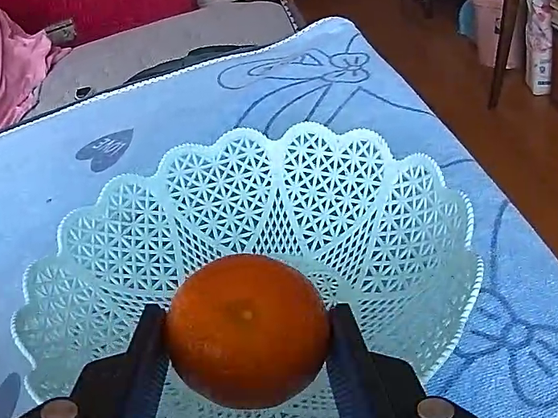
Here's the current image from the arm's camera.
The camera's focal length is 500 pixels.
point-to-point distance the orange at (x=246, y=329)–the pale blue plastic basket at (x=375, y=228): 17 cm.
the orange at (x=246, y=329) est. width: 4 cm.
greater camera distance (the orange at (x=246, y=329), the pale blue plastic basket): The pale blue plastic basket.
